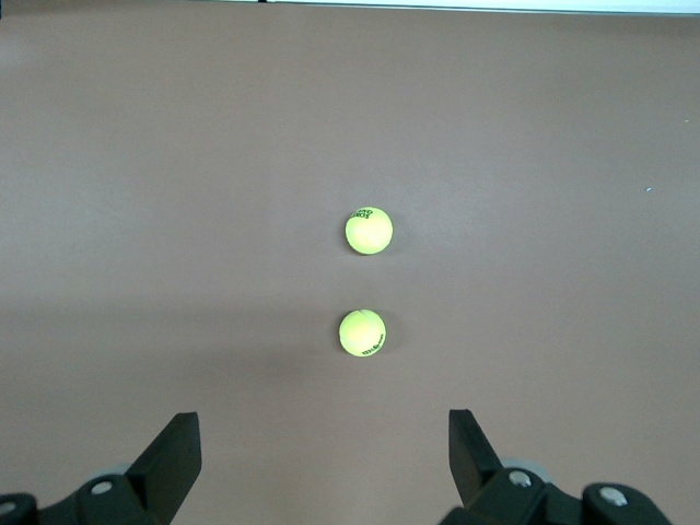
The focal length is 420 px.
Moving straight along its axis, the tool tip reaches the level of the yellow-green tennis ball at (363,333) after 0.42 m.
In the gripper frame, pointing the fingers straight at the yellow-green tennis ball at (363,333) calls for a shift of 0.03 m to the right and 0.09 m down.
